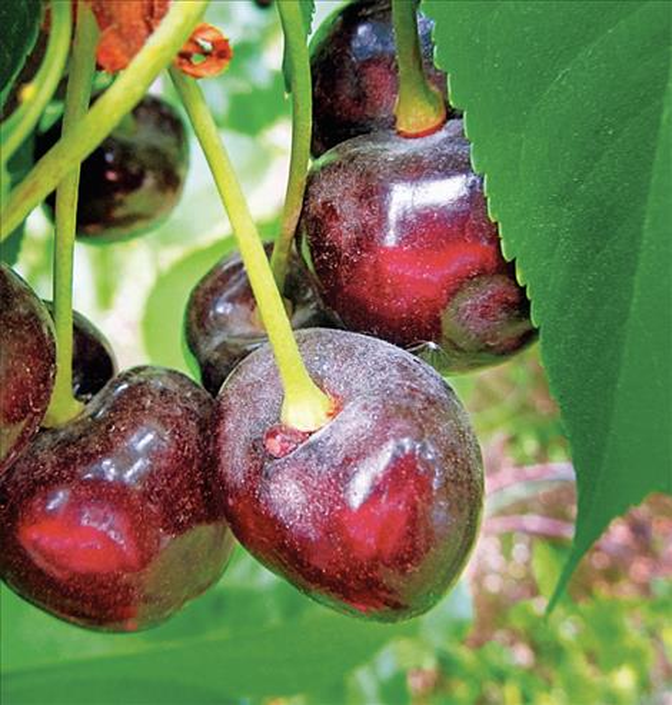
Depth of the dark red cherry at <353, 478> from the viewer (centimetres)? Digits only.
15.4

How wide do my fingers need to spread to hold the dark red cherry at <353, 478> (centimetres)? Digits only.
2.6

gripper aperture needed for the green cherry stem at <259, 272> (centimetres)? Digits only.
0.2

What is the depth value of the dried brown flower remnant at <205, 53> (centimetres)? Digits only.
15.6

